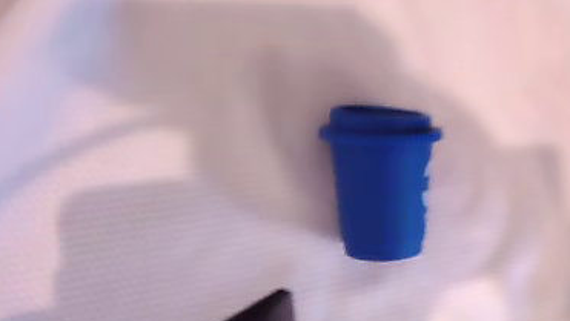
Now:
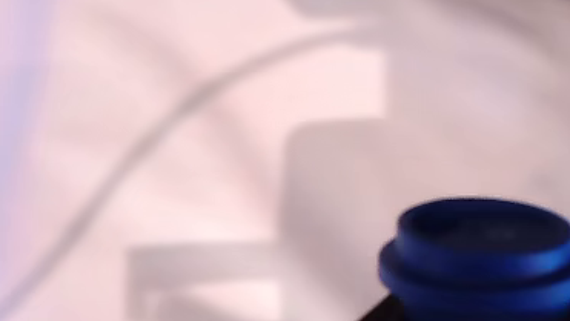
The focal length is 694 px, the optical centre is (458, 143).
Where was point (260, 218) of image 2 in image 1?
out of view
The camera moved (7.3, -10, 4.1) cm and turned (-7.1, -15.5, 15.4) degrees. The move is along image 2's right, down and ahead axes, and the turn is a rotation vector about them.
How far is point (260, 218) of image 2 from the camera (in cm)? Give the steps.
Match in image 1: out of view, so can't triangulate
Depth ≈ 18.7 cm
